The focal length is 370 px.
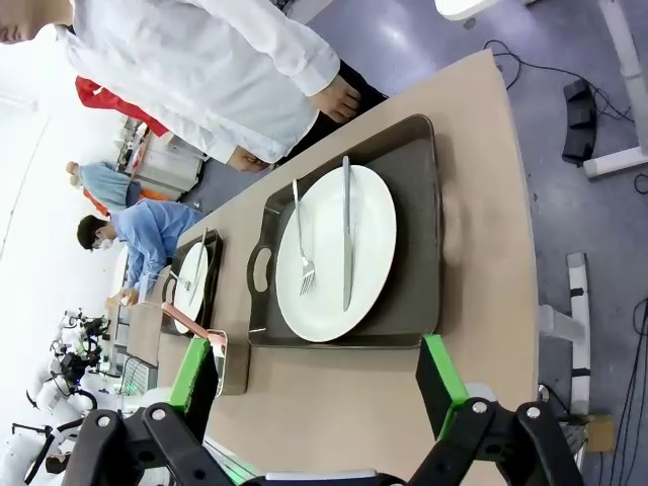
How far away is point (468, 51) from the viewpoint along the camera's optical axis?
1.50m

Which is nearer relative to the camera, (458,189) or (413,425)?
(413,425)

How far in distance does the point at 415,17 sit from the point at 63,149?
3.89m

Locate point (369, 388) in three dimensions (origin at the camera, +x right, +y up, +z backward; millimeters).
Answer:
(54, -170, -428)

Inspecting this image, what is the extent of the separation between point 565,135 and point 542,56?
0.40m

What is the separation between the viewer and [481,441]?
3.34 inches

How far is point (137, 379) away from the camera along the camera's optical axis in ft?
7.30

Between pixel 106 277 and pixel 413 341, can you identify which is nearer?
pixel 413 341

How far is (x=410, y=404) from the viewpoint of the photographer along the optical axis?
37.6 cm

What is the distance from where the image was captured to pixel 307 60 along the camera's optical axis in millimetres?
622

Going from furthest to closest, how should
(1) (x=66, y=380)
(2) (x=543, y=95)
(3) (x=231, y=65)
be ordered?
(2) (x=543, y=95) > (1) (x=66, y=380) > (3) (x=231, y=65)

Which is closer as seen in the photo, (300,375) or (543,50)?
(300,375)

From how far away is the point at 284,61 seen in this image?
24.14 inches

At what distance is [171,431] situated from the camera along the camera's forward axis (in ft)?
0.27

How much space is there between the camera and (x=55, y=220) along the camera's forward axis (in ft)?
10.72

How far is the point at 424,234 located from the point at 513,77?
1293mm

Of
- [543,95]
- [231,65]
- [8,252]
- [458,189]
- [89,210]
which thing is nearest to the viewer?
[458,189]

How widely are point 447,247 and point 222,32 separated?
583mm

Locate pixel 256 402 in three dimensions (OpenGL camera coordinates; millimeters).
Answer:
(-122, -272, -610)

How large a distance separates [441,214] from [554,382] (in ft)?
2.88

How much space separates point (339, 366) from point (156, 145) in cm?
389.2

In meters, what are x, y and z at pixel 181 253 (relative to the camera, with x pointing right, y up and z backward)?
(-0.479, -0.013, -1.168)

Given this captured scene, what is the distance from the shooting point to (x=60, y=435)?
2.828 ft
